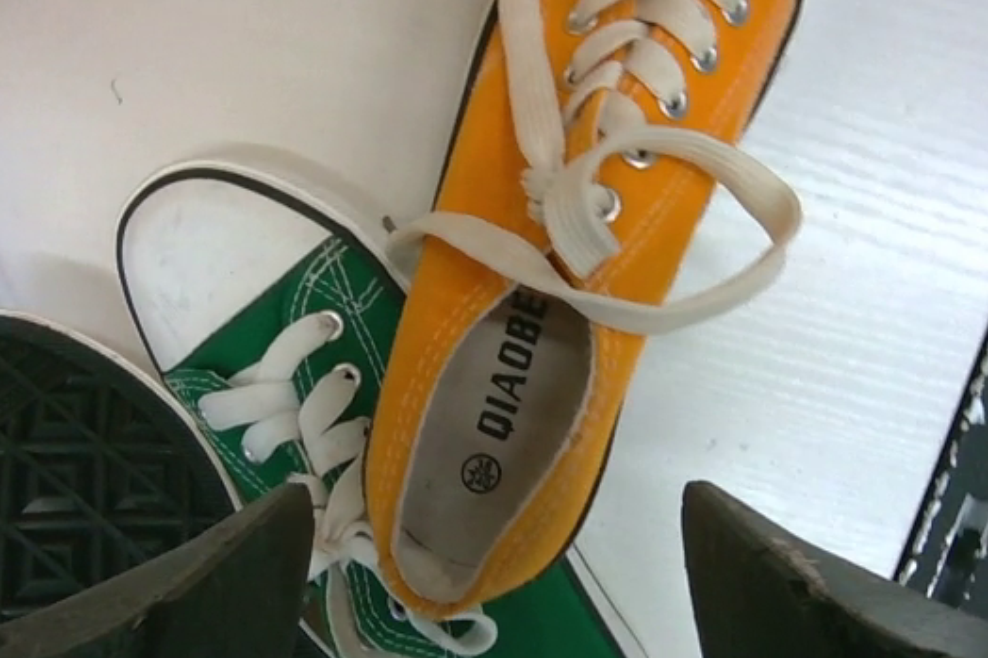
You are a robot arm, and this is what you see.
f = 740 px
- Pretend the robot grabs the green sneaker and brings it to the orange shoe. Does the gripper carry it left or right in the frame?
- Right
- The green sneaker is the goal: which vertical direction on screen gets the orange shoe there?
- Down
